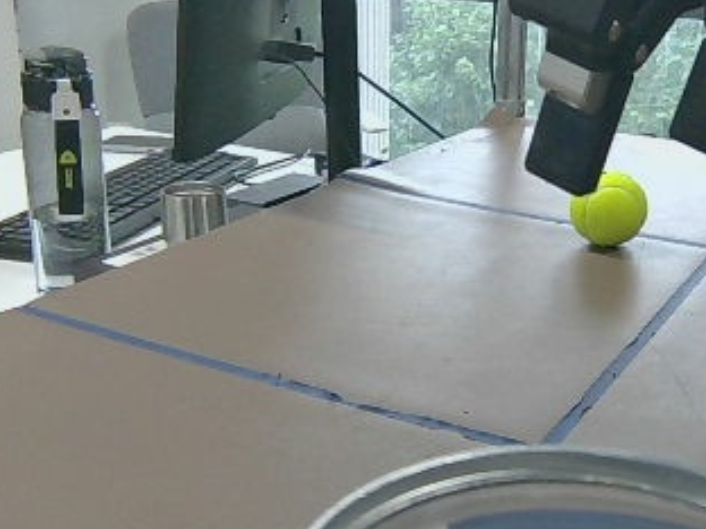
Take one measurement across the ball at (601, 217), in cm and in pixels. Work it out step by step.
Actual span ≈ 6.3 cm
Endpoints: (581, 235), (638, 187)
Span in the image = √((638 − 581)² + (235 − 187)²) = 75 px
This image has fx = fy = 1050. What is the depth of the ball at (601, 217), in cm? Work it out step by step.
Distance = focal length × actual span ÷ span in the image = 1050 × 6.3 ÷ 75 = 88.2 cm
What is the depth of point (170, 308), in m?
0.746
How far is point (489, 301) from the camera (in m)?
0.787
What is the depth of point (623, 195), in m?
0.888
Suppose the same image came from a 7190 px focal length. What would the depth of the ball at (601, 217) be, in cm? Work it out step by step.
Distance = focal length × actual span ÷ span in the image = 7190 × 6.3 ÷ 75 = 604.0 cm
